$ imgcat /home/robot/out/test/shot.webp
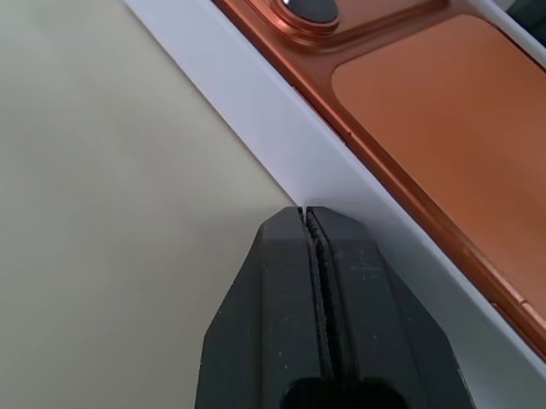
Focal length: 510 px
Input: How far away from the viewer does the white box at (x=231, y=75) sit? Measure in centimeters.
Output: Close to 10.3 cm.
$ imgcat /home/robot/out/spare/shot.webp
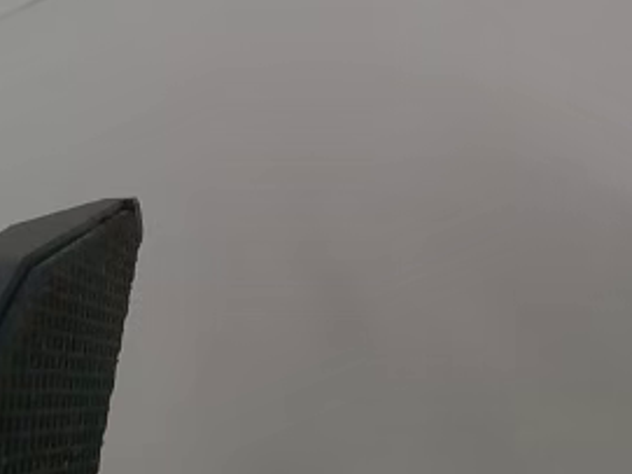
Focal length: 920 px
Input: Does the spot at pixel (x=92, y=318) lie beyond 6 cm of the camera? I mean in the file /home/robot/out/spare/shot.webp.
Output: Yes
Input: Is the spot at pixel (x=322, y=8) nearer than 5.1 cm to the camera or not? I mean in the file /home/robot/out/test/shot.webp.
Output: No
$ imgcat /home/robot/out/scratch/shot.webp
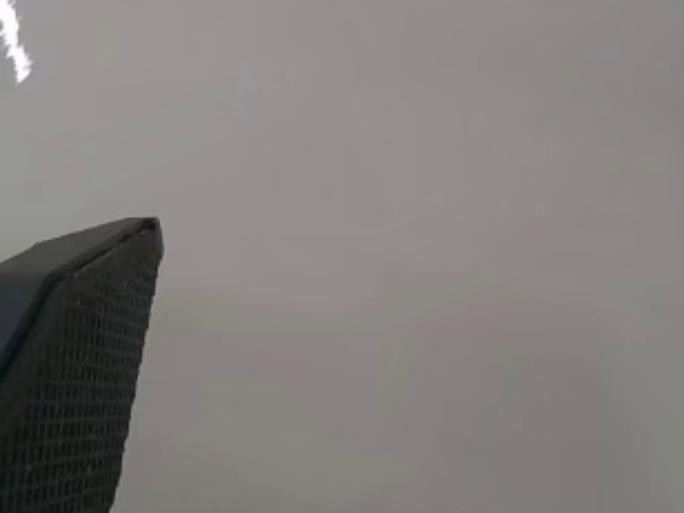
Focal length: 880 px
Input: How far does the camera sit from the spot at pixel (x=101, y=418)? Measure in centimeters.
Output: Maybe 8.3 cm.
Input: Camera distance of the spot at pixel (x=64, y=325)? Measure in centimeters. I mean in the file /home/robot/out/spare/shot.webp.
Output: I'd estimate 8.1 cm.
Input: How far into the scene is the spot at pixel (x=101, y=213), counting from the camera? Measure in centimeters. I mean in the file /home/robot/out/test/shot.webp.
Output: That's 9.3 cm.
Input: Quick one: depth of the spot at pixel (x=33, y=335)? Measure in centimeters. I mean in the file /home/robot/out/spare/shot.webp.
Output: Somewhere near 7.4 cm.
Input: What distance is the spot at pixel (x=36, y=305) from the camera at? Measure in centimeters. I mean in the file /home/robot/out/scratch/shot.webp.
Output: Its depth is about 7.5 cm.
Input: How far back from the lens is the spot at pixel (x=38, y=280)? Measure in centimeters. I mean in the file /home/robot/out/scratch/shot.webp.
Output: It's about 7.8 cm away.
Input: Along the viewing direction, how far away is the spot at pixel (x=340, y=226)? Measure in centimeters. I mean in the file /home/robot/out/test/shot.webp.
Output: The depth is 8.0 cm.
